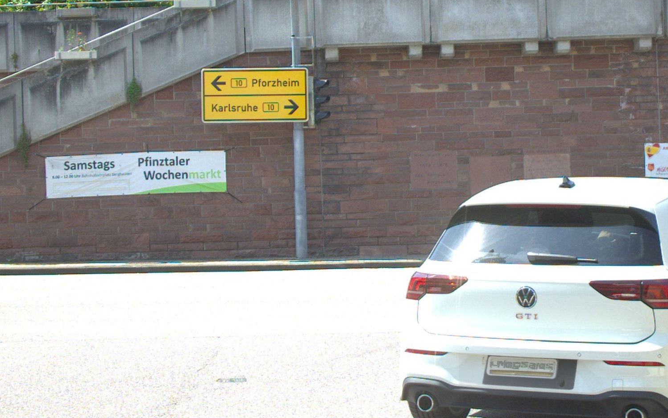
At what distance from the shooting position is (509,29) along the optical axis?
2881 cm

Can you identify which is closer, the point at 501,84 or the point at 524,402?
the point at 524,402

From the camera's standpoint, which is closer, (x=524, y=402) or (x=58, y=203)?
(x=524, y=402)

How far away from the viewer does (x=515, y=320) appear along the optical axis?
783cm

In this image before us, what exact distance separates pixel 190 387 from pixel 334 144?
61.8 ft

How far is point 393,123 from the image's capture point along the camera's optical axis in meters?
29.5

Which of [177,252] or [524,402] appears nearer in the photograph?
[524,402]

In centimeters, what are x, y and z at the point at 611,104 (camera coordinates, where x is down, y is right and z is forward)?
(-201, 534, 2941)

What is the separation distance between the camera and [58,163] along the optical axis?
29.7 metres

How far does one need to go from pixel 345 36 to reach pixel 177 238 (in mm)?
4997

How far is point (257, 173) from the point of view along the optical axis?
29.4 m

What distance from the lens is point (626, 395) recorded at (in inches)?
304

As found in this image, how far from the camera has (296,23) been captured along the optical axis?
95.9ft

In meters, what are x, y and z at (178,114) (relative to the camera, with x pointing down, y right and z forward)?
(-1.80, -2.96, 29.18)

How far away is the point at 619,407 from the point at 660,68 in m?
22.7

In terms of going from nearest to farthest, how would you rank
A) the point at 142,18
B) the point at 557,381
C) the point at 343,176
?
the point at 557,381 < the point at 343,176 < the point at 142,18

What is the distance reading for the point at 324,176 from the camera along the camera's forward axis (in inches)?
1157

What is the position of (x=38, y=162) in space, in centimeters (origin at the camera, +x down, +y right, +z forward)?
(-89, -574, 2969)

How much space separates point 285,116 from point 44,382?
1817 centimetres

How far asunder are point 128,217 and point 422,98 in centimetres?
614

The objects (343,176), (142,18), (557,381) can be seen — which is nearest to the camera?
(557,381)

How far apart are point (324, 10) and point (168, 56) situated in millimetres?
3101

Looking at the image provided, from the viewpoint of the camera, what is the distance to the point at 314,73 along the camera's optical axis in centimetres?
2886
